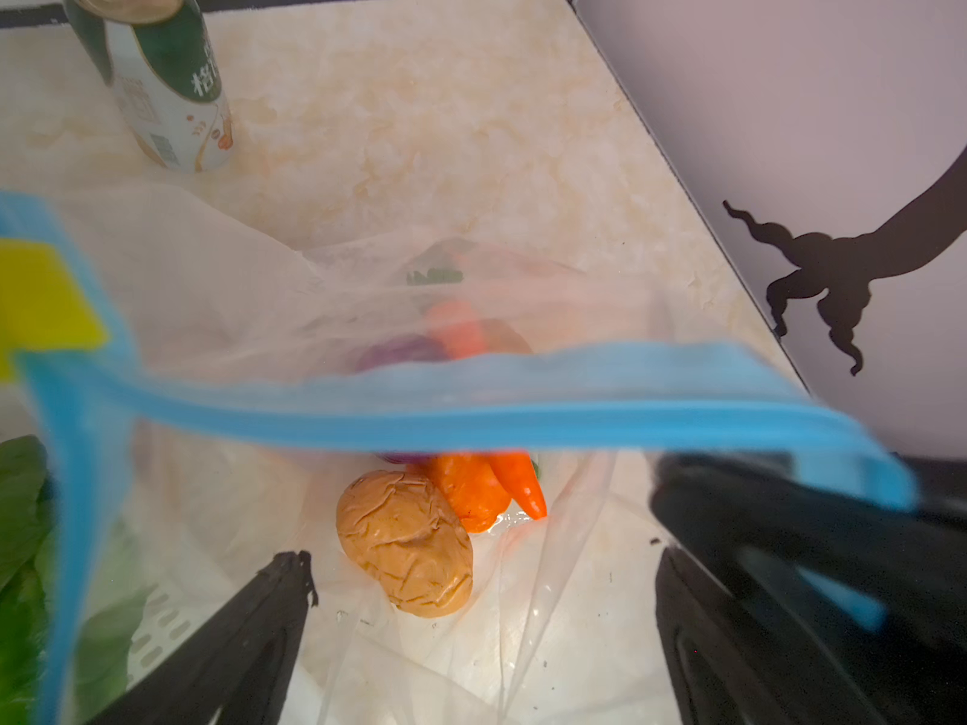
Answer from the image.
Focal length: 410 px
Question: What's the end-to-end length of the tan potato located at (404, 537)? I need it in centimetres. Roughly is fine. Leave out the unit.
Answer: 8

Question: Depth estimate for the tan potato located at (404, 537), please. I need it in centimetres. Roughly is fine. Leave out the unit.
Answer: 20

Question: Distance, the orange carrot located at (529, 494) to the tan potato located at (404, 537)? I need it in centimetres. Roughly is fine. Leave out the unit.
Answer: 9

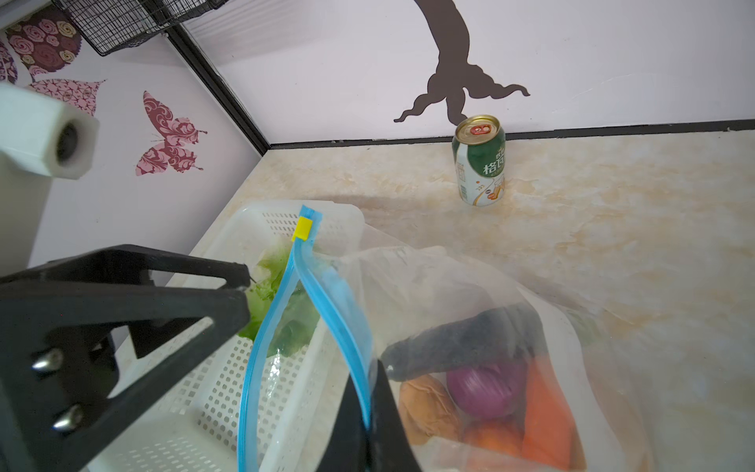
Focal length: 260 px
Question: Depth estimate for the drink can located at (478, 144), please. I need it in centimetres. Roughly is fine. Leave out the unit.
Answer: 33

